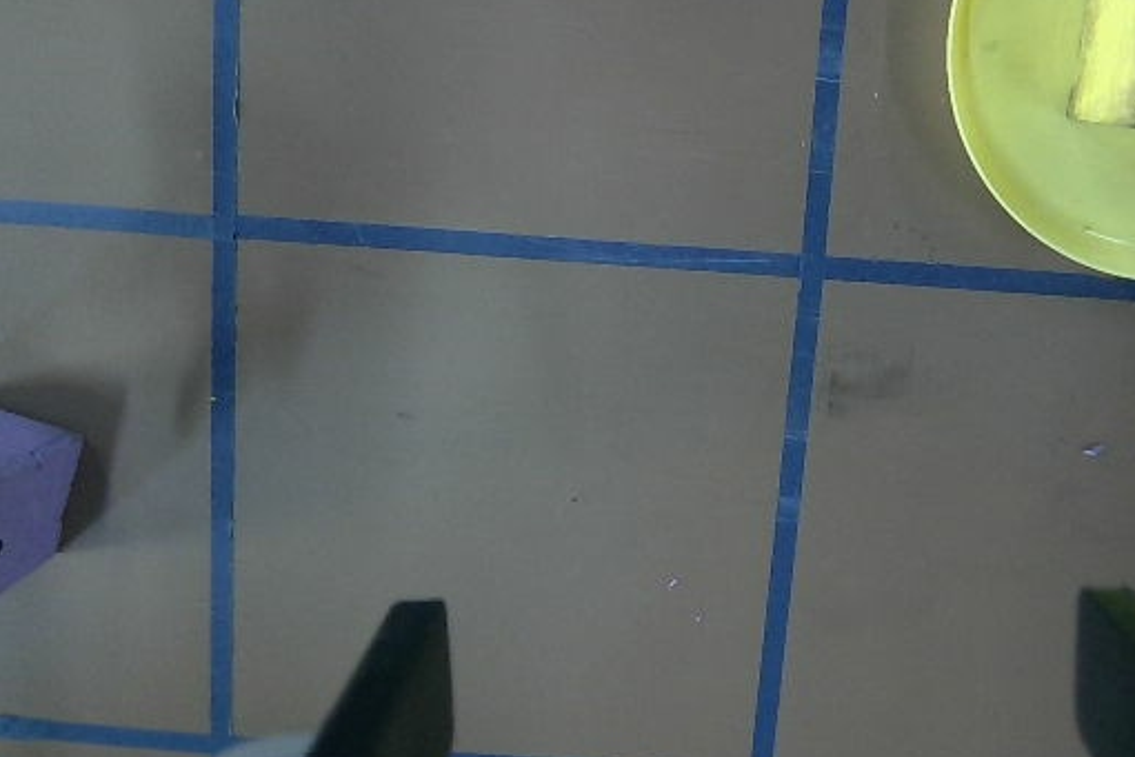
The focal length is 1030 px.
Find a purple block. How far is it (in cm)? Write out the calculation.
Location: (18, 462)
Endpoints: (22, 418), (22, 578)
Span in pixels = 578 - 418 = 160 px
True span ~ 6.5 cm
Depth = focal length * true span / span in pixels = 1030 * 6.5 / 160 = 41.8 cm
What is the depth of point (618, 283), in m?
0.43
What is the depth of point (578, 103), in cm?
41.5
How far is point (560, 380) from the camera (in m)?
0.43
